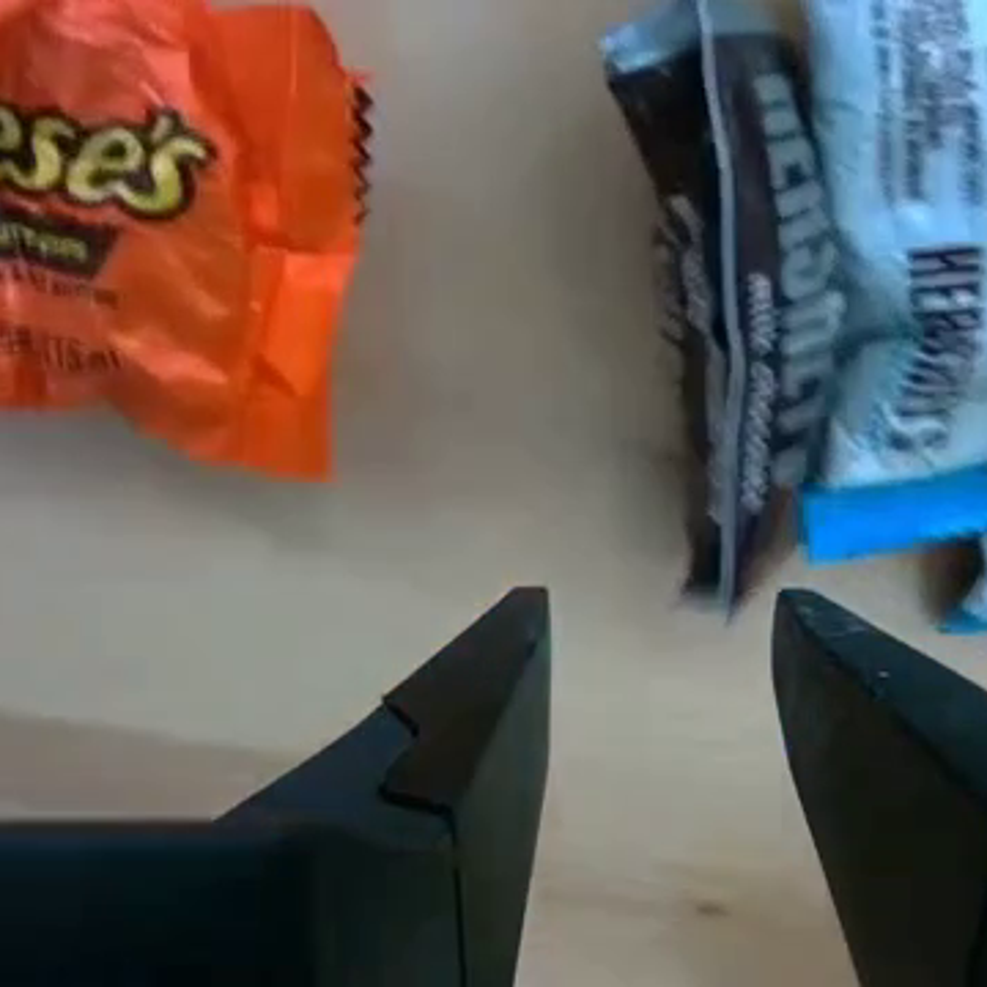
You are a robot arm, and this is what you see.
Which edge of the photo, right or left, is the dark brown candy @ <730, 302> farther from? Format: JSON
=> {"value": "left"}
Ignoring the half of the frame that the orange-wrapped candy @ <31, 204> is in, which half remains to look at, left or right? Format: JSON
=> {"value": "right"}
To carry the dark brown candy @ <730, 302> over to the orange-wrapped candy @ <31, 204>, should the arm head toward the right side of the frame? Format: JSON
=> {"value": "no"}
